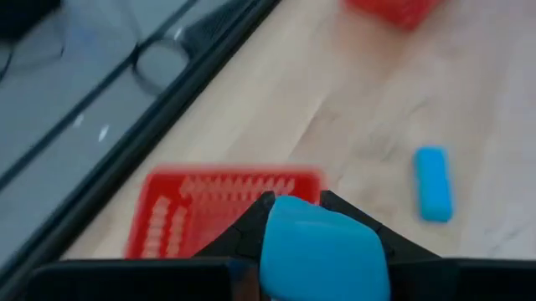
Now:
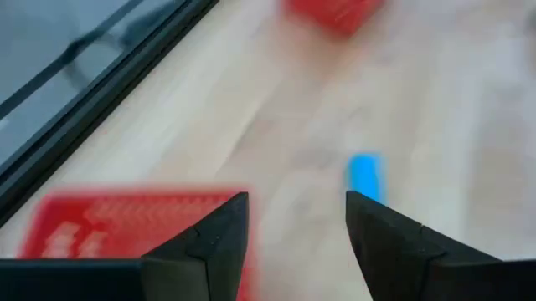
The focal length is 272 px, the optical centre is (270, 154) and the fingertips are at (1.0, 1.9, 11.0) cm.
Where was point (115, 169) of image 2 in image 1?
[197, 153]
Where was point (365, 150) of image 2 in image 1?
[431, 144]
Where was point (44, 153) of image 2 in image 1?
[137, 145]
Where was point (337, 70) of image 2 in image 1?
[400, 63]
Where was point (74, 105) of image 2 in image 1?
[153, 110]
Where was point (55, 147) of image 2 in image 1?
[144, 140]
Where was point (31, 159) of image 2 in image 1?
[128, 149]
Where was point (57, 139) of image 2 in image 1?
[144, 135]
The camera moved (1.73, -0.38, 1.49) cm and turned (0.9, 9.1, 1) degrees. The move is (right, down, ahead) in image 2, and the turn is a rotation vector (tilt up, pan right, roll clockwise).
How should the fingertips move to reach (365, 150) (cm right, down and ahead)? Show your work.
In image 1: (431, 144)
Lens distortion: small, but the shift is too small to rely on once the turn is undone
Estimated depth: about 23.0 cm
Right of the camera = (x - centre x) * depth / focal length = (365 - 270) * 23.0 / 272 = 8.0 cm
Down from the camera = (y - centre y) * depth / focal length = (150 - 154) * 23.0 / 272 = -0.3 cm
From the fingertips = (right, down, depth) - fingertips = (8.0, -0.3, 23.0) - (1.0, 1.9, 11.0) = (7.0, -2.2, 12.0) cm
Between the fingers? no
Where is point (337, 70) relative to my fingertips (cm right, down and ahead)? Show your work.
In image 1: (400, 63)
Lens distortion: small, but the shift is too small to rely on once the turn is undone
Estimated depth: about 27.0 cm
Right of the camera = (x - centre x) * depth / focal length = (337 - 270) * 27.0 / 272 = 6.7 cm
Down from the camera = (y - centre y) * depth / focal length = (70 - 154) * 27.0 / 272 = -8.3 cm
From the fingertips = (right, down, depth) - fingertips = (6.7, -8.3, 27.0) - (1.0, 1.9, 11.0) = (5.7, -10.2, 16.0) cm
Between the fingers? no
